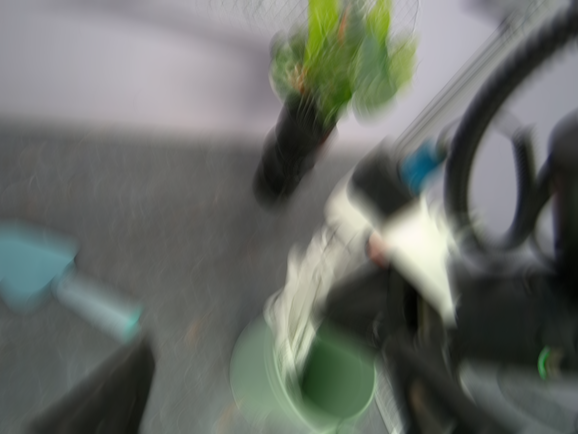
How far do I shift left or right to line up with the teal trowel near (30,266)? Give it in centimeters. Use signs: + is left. 29.1
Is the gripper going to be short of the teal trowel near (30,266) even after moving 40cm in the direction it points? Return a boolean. false
